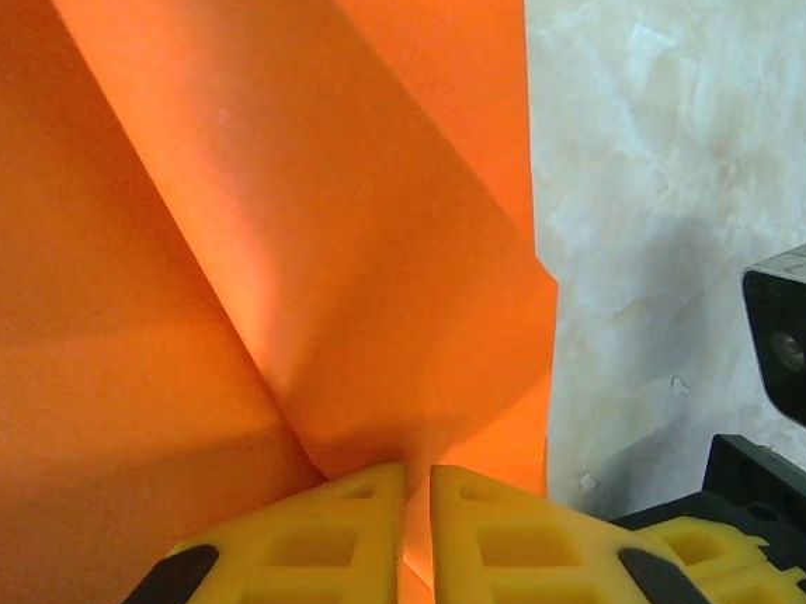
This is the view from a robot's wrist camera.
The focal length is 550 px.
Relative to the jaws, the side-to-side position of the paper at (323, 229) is 12 millimetres left.
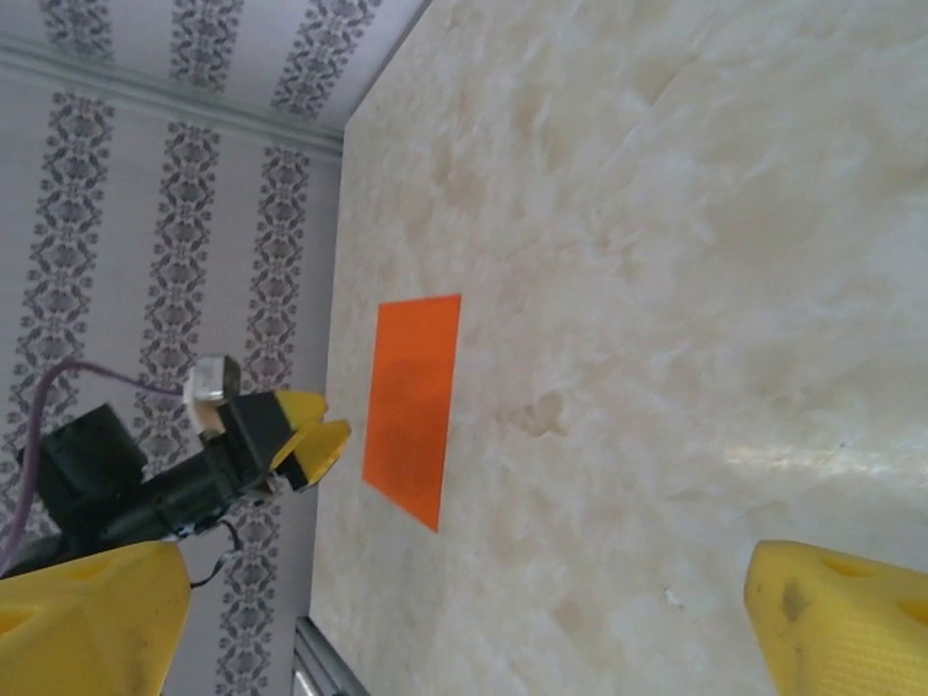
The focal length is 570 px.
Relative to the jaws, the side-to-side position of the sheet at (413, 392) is 46 millimetres left.
